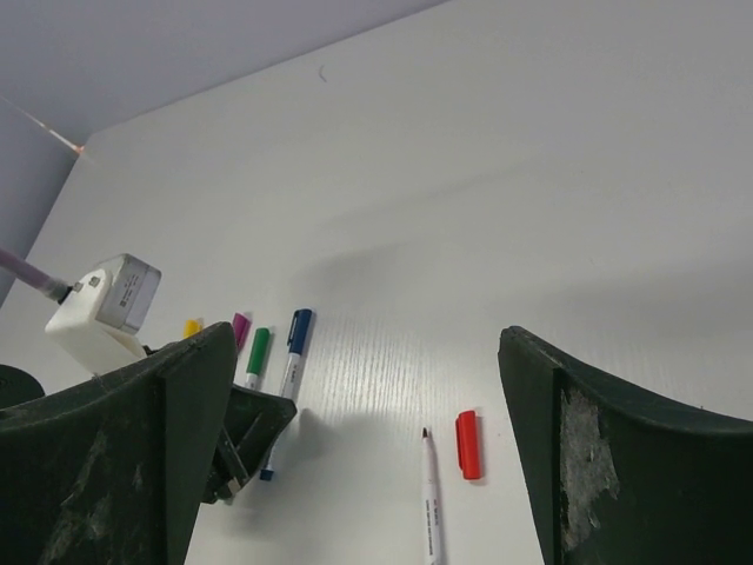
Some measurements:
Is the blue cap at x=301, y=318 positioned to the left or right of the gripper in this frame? left
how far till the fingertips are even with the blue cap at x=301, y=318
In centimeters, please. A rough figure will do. 15
